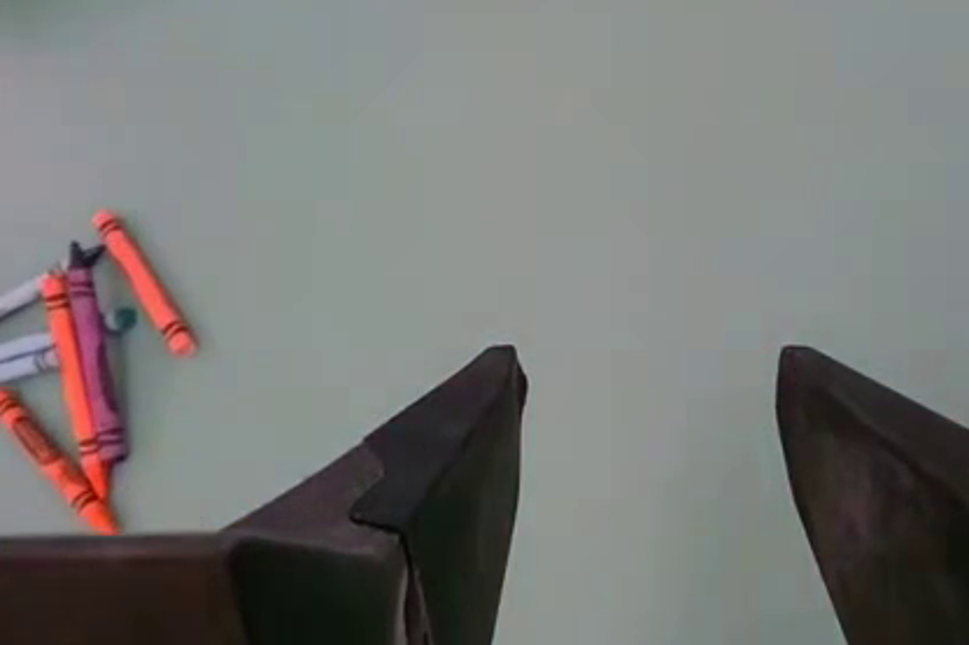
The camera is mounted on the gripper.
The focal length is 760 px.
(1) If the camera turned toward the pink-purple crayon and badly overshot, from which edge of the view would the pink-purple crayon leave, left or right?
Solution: Right.
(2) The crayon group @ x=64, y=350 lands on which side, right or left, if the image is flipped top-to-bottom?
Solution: Left.
